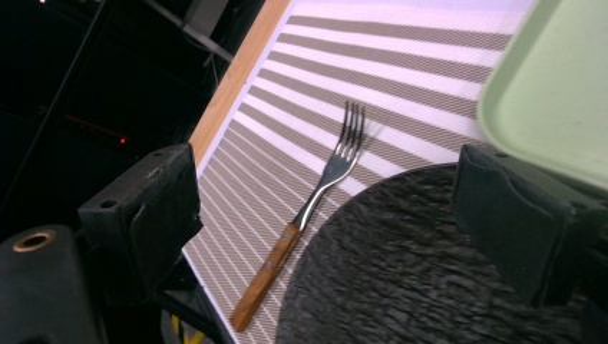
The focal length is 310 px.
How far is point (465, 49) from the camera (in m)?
0.21
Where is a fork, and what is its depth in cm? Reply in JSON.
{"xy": [344, 155], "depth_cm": 24.5}
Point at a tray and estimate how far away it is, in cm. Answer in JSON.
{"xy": [544, 101], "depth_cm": 16.5}
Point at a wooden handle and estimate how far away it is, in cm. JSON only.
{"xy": [254, 295], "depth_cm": 24.7}
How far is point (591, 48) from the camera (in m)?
0.16
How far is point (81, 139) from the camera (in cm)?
118.6
